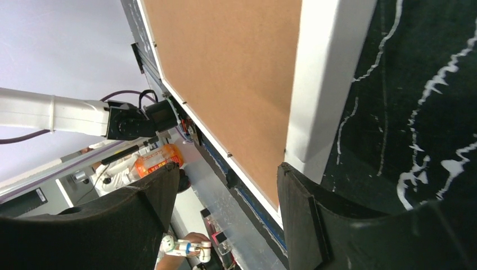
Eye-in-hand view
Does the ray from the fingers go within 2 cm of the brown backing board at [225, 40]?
no
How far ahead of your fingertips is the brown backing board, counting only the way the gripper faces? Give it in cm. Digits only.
9.1
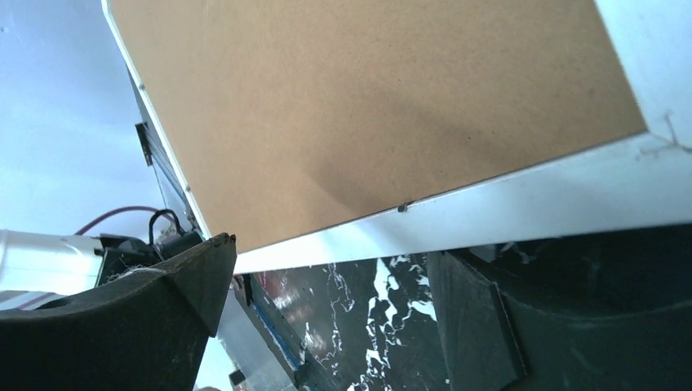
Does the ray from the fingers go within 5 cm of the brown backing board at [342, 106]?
yes
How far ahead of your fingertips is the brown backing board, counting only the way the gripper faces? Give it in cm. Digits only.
4.3
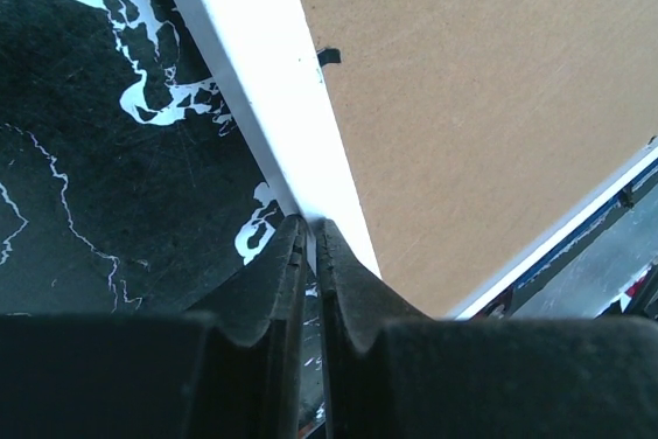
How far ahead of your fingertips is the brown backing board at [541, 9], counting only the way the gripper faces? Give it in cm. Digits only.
5.4
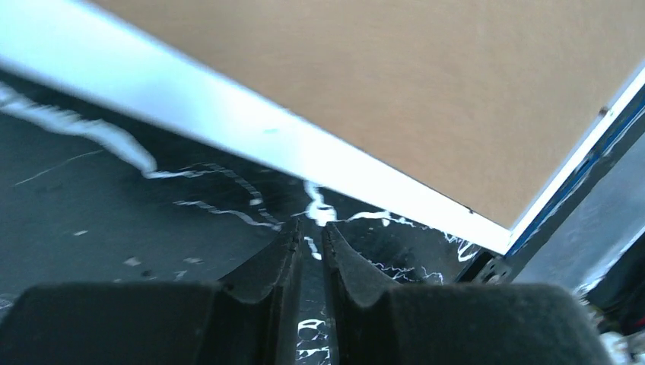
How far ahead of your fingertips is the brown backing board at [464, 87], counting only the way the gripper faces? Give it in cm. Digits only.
4.4
